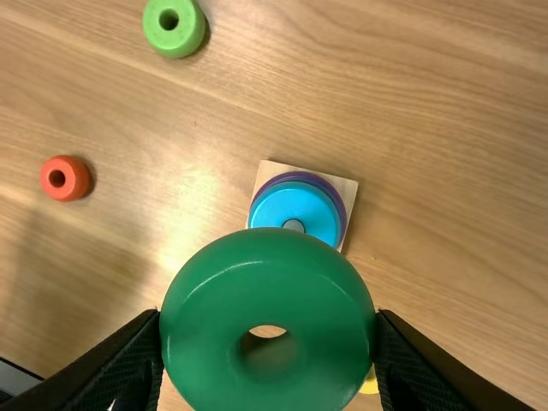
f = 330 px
I want to know how far the surface at [67, 93] is from the camera.
(A) 11.0 cm
(B) 15.6 cm
(C) 31.5 cm
(D) 22.2 cm
C

I want to know how far the surface at [531, 69] is from the camera.
(A) 43.6 cm
(B) 15.6 cm
(C) 26.1 cm
C

I want to know how far the surface at [491, 99] is from the camera.
(A) 50.4 cm
(B) 26.7 cm
(C) 14.1 cm
(D) 95.3 cm
B

I want to know how far the surface at [400, 236] is from the camera.
(A) 29.0 cm
(B) 50.1 cm
A

I want to know how far the surface at [53, 151] is from the camera.
(A) 66.0 cm
(B) 15.9 cm
(C) 7.8 cm
(D) 32.4 cm
D

I want to know how far the surface at [181, 136] is from the camera.
(A) 30.5 cm
(B) 69.8 cm
(C) 20.2 cm
(D) 46.1 cm
A

If you stretched a string from the surface at [531, 69] straight to the surface at [181, 136], how long would it be?
(A) 29.4 cm
(B) 18.1 cm
A

If you stretched a string from the surface at [400, 236] straight to the surface at [452, 260], how long would it be?
(A) 2.5 cm
(B) 4.9 cm
B

